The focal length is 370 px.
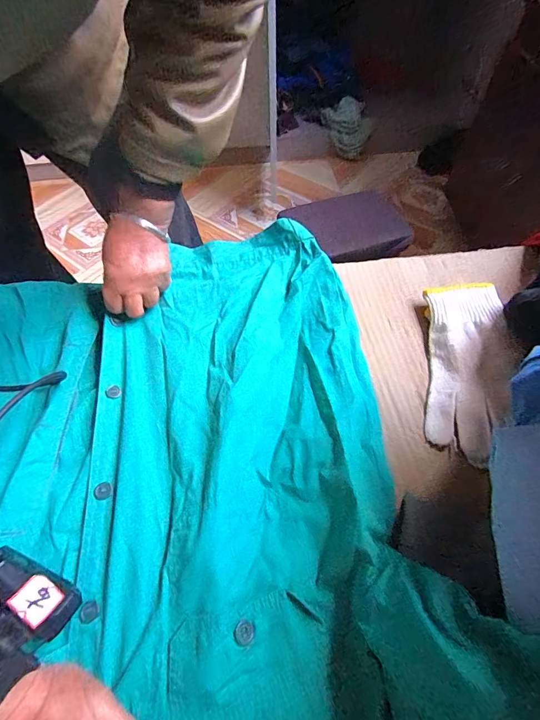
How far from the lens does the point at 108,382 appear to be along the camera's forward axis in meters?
0.391

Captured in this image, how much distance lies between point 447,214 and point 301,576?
1.397m

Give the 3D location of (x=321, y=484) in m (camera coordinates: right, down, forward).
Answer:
(0.044, 0.106, 0.319)

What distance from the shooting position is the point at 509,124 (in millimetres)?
1006

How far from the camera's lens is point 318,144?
1546 millimetres

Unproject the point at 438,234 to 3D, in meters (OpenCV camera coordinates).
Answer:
(0.612, -0.456, 1.365)

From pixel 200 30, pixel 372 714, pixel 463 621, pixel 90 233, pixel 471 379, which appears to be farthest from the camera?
pixel 90 233

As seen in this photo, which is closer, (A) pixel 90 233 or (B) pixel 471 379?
(B) pixel 471 379

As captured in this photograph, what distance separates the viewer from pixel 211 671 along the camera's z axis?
256mm

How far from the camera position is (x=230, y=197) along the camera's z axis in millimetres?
1409

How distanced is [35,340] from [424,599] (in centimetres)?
44.7

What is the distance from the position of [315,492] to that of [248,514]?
0.060 m

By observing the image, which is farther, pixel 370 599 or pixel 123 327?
pixel 123 327

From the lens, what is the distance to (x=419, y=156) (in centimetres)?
145.5

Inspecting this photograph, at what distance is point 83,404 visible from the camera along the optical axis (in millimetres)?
390

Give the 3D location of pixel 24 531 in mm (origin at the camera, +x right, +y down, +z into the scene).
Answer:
(-208, 145, 317)

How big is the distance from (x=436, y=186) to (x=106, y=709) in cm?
160.4

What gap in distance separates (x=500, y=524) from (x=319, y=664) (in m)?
0.164

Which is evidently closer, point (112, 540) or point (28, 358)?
point (112, 540)

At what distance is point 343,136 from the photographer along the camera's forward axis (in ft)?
4.953

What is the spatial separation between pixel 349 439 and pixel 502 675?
17.1 cm

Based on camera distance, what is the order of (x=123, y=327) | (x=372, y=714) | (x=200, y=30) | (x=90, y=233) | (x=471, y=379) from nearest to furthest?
(x=372, y=714), (x=200, y=30), (x=471, y=379), (x=123, y=327), (x=90, y=233)

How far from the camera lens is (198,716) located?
0.830ft
